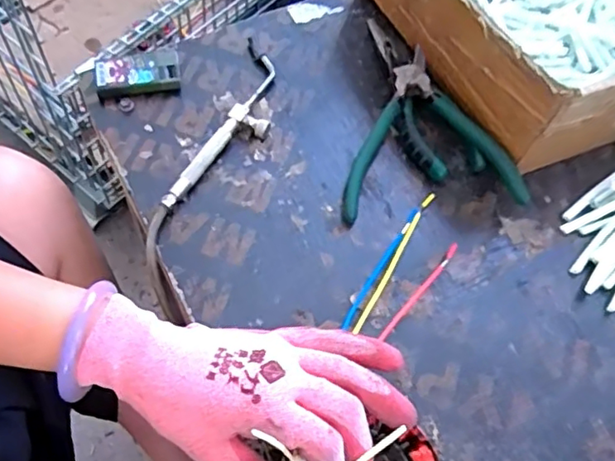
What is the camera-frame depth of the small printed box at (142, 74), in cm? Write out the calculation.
Edge pixels: (93, 79), (179, 69)
Physical size across the line of sight ~ 7.0 cm
Apparent size = sqrt((179 - 93)**2 + (79 - 69)**2) = 87 px
Focal length ~ 580 px
Depth = focal length * physical size / apparent size = 580 * 7.0 / 87 = 46.7 cm
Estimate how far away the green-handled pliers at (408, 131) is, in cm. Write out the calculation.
Edge pixels: (369, 18), (526, 204)
Physical size across the line of sight ~ 18.6 cm
Apparent size = sqrt((526 - 369)**2 + (204 - 18)**2) = 243 px
Depth = focal length * physical size / apparent size = 580 * 18.6 / 243 = 44.4 cm
